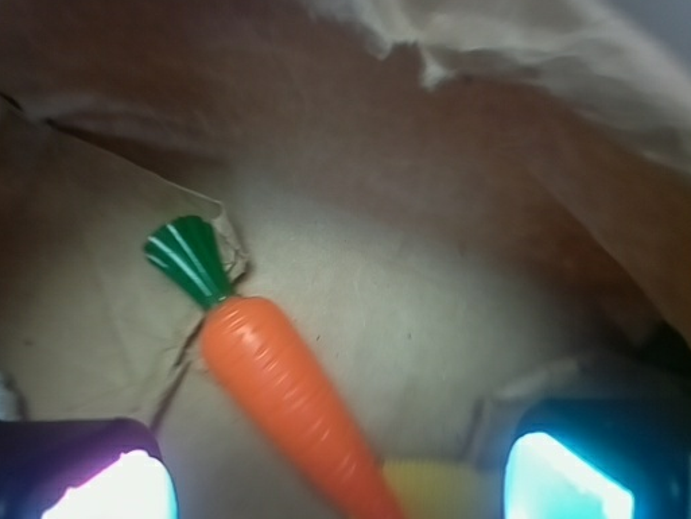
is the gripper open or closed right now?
the gripper is open, with its two fingers spread apart.
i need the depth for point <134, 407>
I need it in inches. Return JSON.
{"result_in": 5.9}
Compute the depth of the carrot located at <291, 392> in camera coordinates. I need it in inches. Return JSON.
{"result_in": 5.1}
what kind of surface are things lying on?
crumpled brown paper, maybe a paper bag
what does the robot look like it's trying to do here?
it seems to be reaching in to pick up a toy carrot.
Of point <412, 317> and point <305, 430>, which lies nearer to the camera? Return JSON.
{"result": "point <305, 430>"}
